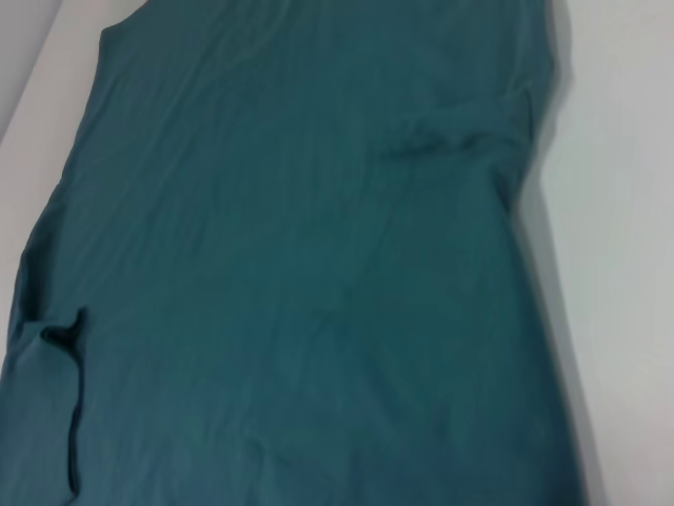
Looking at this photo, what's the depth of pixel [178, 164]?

52.1 centimetres

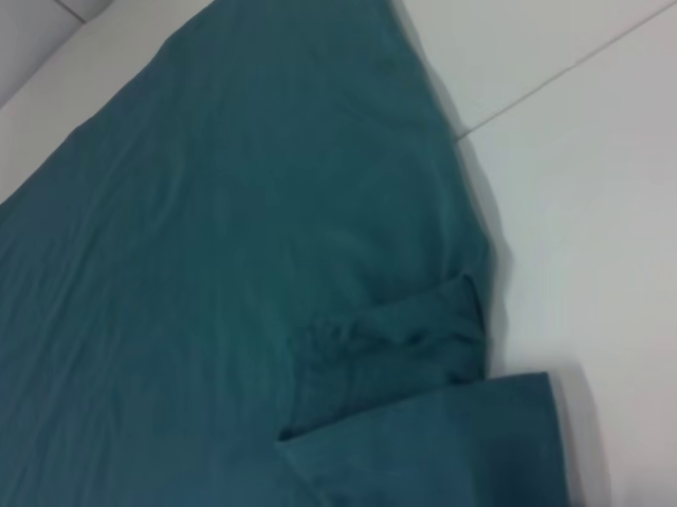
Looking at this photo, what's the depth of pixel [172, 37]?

60.7 centimetres

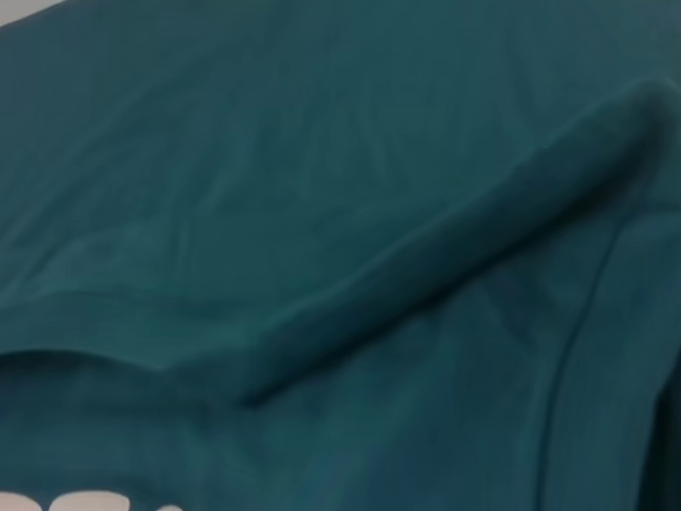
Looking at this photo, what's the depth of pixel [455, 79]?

38.4 centimetres

